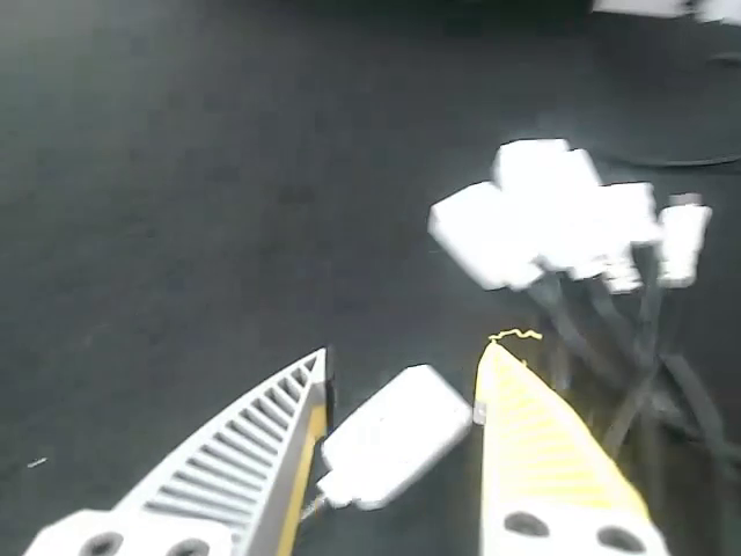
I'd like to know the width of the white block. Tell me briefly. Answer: 1.3 inches wide.
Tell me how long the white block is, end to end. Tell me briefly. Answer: 2.4 inches end to end.
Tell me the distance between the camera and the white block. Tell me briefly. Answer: Looks like 7.6 inches.
